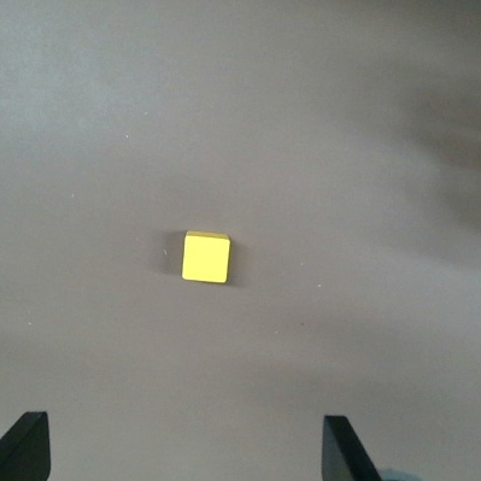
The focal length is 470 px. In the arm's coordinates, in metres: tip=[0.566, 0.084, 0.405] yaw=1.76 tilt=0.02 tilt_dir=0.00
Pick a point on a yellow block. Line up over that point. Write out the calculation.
Yellow block: at (206, 250)
Where the gripper would land: (209, 268)
Error right in the image ≈ -0.002 m
Error up in the image ≈ 0.020 m
Image right, in the arm's axes = (cos(yaw), sin(yaw)) = (cos(1.76), sin(1.76)) = (-0.188, 0.982)
Image up, in the arm's axes = (-sin(yaw), cos(yaw)) = (-0.982, -0.188)
Move = error right × image right + error up × image up = -0.002 × (-0.188, 0.982) + 0.020 × (-0.982, -0.188) = (-0.019, -0.006) m
Goal = tip + move = (0.566, 0.084) + (-0.019, -0.006) = (0.547, 0.078) m
Length of the move = √((-0.019)² + (-0.006)²) = 0.01992 m
Lined up already (within 0.02 m)? 0.01992 < 0.02, so yes
